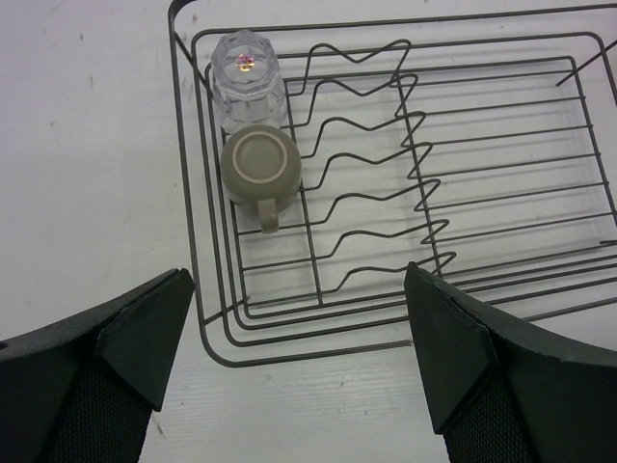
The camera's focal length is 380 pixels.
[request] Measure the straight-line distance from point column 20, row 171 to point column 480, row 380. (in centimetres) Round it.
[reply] about 40 centimetres
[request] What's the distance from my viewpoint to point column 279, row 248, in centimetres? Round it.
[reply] about 34 centimetres
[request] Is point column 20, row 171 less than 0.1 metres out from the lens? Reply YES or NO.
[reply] NO
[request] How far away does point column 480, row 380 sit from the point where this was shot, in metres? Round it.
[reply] about 0.08 metres
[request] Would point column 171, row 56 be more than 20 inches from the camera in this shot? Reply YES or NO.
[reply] NO
